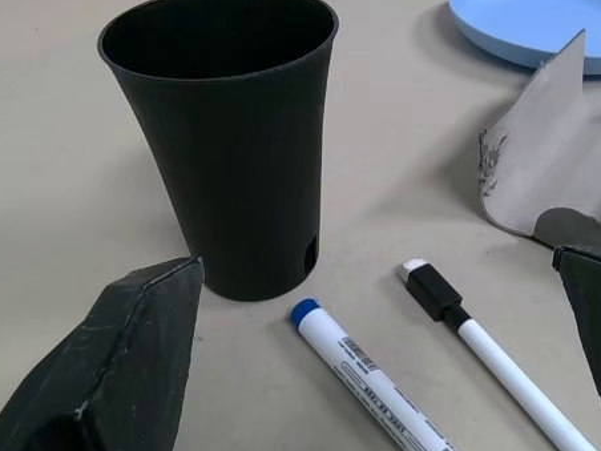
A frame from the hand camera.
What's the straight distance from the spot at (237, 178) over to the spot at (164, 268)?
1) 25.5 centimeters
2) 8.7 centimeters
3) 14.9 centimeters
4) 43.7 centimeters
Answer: 2
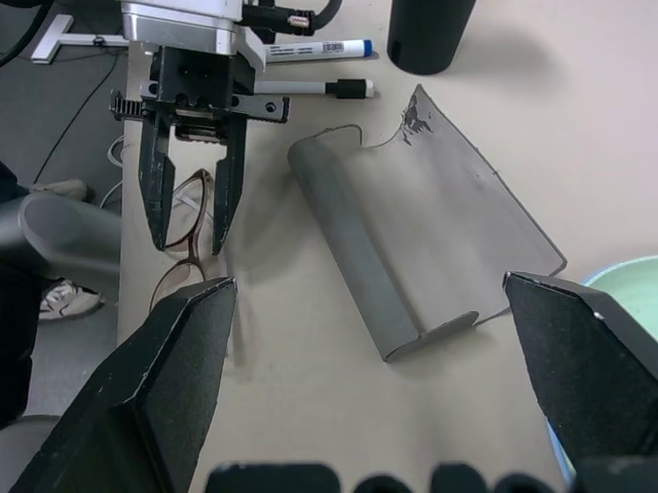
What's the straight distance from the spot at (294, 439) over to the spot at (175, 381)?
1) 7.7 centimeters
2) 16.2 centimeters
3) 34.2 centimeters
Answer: 2
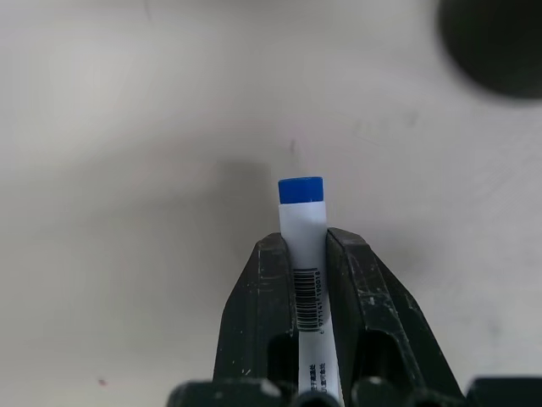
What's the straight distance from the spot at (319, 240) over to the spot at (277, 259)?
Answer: 1.9 centimeters.
